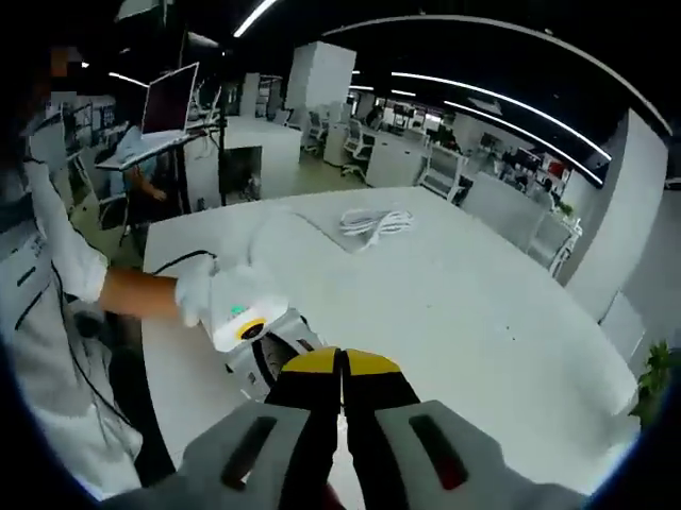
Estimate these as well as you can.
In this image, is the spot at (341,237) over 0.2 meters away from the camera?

Yep.

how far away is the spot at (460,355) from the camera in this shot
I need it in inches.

13

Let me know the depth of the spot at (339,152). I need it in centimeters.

356

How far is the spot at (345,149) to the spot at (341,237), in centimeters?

338

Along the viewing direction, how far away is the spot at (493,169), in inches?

150

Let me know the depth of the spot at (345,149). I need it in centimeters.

347

